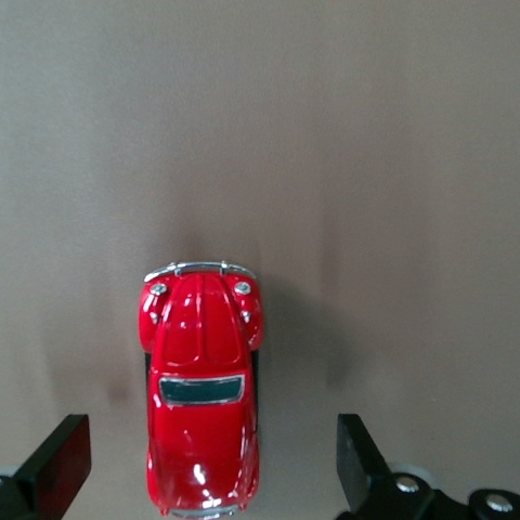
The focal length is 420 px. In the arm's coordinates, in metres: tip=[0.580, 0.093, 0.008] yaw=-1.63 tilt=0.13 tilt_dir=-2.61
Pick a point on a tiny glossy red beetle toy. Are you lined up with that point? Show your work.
Tiny glossy red beetle toy: at (202, 391)
Going straight down, the gripper lands at: (214, 423)
Gap right in the image: about -0.004 m
Gap up in the image: about 0.026 m
Image right, in the arm's axes = (cos(yaw), sin(yaw)) = (cos(-1.63), sin(-1.63)) = (-0.059, -0.998)
Image up, in the arm's axes = (-sin(yaw), cos(yaw)) = (0.998, -0.059)
Move = gap right * image right + gap up * image up = -0.004 * (-0.059, -0.998) + 0.026 * (0.998, -0.059) = (0.026, 0.002) m
Target = tip + move = (0.580, 0.093) + (0.026, 0.002) = (0.606, 0.095) m
Distance to move = sqrt(0.026^2 + 0.002^2) = 0.026 m
Lined up (within 0.02 m)? 0.026 >= 0.02, so no
